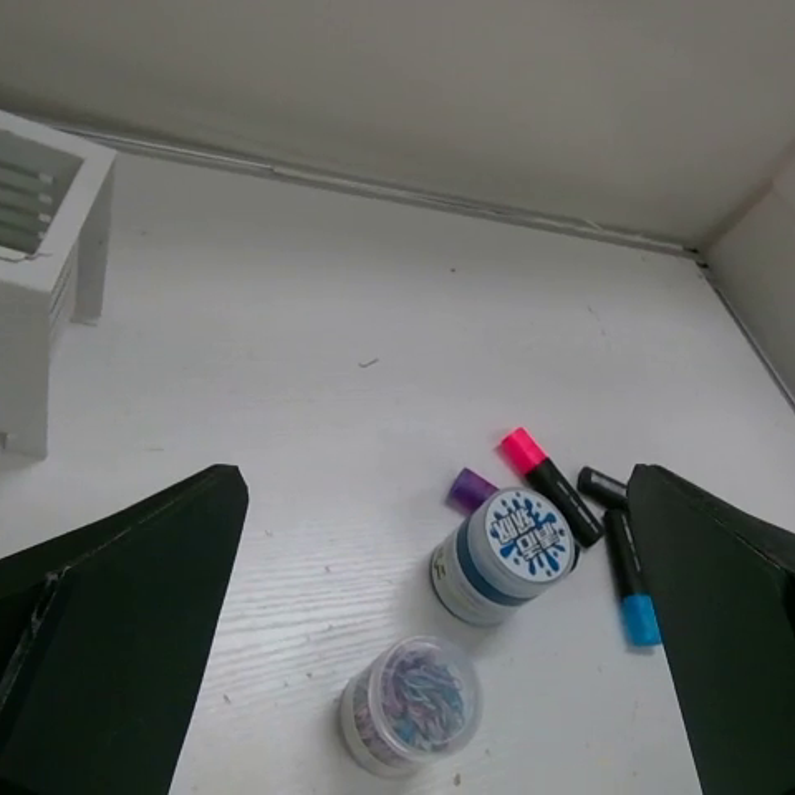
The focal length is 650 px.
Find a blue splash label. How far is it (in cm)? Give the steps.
Pixel: (527, 530)
Opposite edges: (493, 500), (564, 572)
Apparent size = √((564 − 493)² + (572 − 500)²) = 101 px
Physical size ≈ 5.9 cm
Depth = focal length × physical size / apparent size = 650 × 5.9 / 101 = 38.0 cm
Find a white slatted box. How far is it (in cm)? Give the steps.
Pixel: (19, 191)
Opposite edges: (19, 120), (19, 452)
Apparent size = 452 − 120 = 332 px
Physical size ≈ 16.6 cm
Depth = focal length × physical size / apparent size = 650 × 16.6 / 332 = 32.5 cm
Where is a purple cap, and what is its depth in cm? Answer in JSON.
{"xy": [472, 489], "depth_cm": 45.4}
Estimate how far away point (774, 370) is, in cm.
81.1
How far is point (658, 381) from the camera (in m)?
0.672
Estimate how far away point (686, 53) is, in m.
0.652
